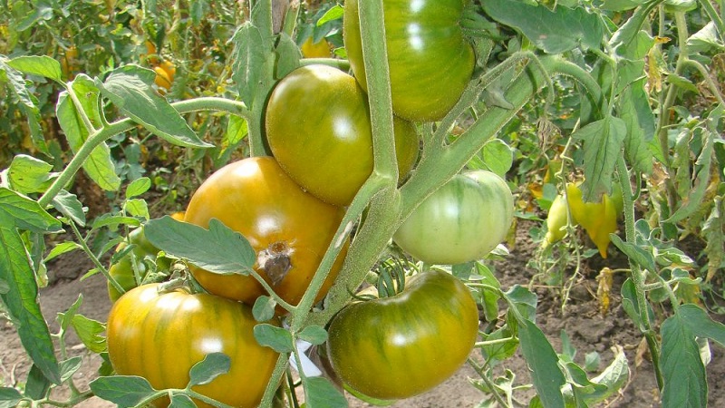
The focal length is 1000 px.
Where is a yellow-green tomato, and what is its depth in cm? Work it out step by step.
Position in the image: (329, 132)
Edges: (275, 87), (401, 179)
Apparent span = sqrt((401 - 275)^2 + (179 - 87)^2) = 156 px
Physical span: about 8.3 cm
Distance = focal length * physical span / apparent span = 1000 * 8.3 / 156 = 53.2 cm
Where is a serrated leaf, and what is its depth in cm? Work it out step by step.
Position in the image: (148, 105)
Edges: (109, 74), (208, 147)
Apparent span = sqrt((208 - 109)^2 + (147 - 74)^2) = 123 px
Physical span: about 6.0 cm
Distance = focal length * physical span / apparent span = 1000 * 6.0 / 123 = 48.8 cm
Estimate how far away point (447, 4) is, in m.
0.48
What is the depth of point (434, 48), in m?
0.49
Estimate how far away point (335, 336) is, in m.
0.58
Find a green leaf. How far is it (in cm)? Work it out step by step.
Position in the image: (82, 132)
Edges: (70, 83), (107, 190)
Apparent span = sqrt((107 - 70)^2 + (190 - 83)^2) = 113 px
Physical span: about 6.5 cm
Distance = focal length * physical span / apparent span = 1000 * 6.5 / 113 = 57.5 cm
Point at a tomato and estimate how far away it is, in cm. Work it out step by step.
Position in the image: (267, 229)
Edges: (213, 173), (325, 293)
Apparent span = sqrt((325 - 213)^2 + (293 - 173)^2) = 164 px
Physical span: about 9.0 cm
Distance = focal length * physical span / apparent span = 1000 * 9.0 / 164 = 54.9 cm
